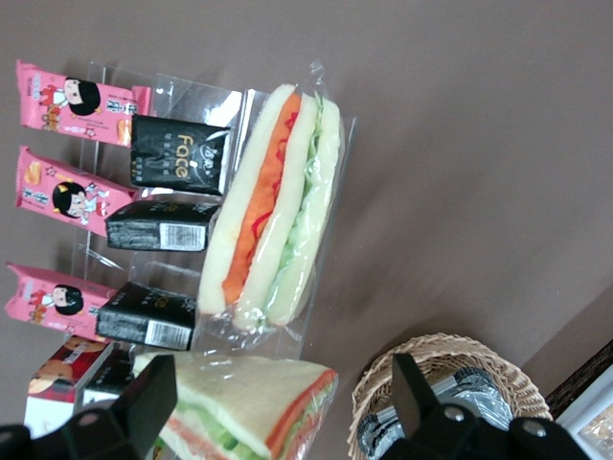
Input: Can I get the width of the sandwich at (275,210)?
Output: 5.2 cm wide.
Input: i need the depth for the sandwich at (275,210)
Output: I'd estimate 18.8 cm.
